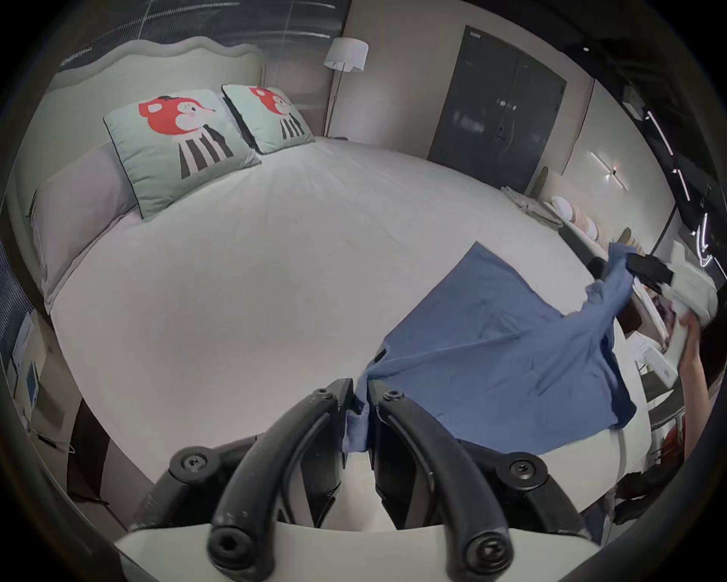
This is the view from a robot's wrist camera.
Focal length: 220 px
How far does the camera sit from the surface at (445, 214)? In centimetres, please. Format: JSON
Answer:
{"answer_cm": 50.6}
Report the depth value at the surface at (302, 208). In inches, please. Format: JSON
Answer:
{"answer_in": 15.4}
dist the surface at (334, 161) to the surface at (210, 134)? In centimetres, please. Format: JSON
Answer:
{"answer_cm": 42.7}
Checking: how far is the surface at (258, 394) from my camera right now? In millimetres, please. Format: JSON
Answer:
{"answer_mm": 163}
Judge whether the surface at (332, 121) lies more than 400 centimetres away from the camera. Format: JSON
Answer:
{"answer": false}
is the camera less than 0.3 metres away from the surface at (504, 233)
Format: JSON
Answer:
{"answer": false}
